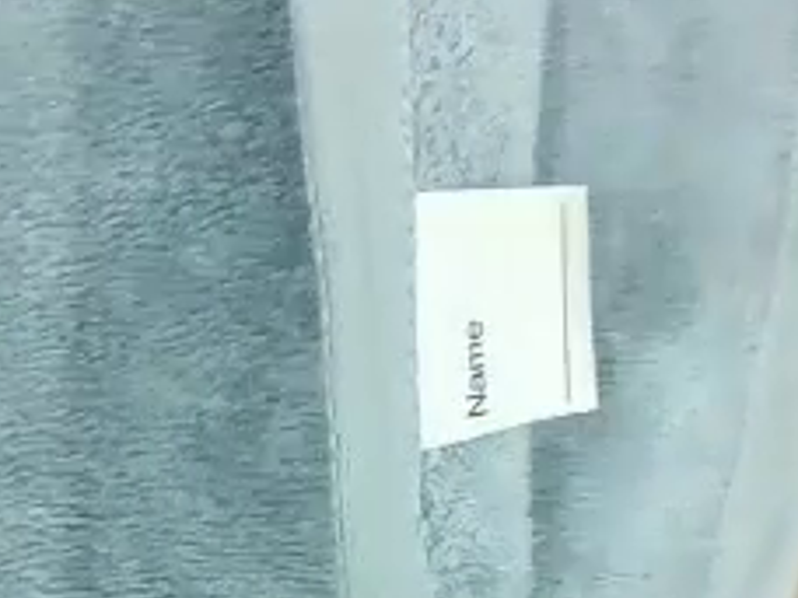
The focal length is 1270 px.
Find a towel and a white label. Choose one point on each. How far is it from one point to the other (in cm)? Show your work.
Towel: at (19, 218), depth ≈ 17.2 cm
White label: at (502, 309), depth ≈ 17.1 cm
Offset across the image ≈ 6.9 cm
Depth offset = 17.2 - 17.1 = 0.1 cm
Distance = √(offset across the image² + depth offset²) = √(6.9² + 0.1²) = 6.9 cm
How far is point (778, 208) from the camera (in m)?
0.19
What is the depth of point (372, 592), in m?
0.14
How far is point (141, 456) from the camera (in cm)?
18.3
